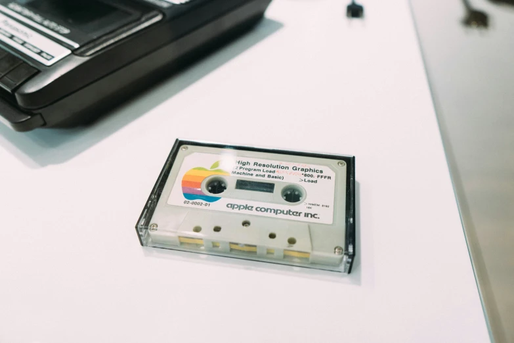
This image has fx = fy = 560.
At full length, the white label sticker at (258, 190) measures close to 9 cm.
The depth of the cassette tape at (254, 206) is 29 cm.
The physical length of the cassette tape at (254, 206) comes to roughly 11 cm.
The estimated distance from the cassette tape at (254, 206) to the white label sticker at (258, 190) is 1 cm.
